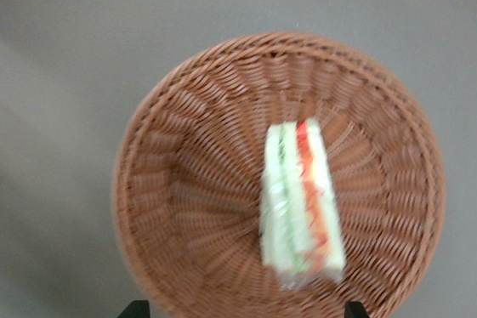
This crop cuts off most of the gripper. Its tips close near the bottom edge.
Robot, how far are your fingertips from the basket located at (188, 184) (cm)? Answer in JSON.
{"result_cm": 19.3}
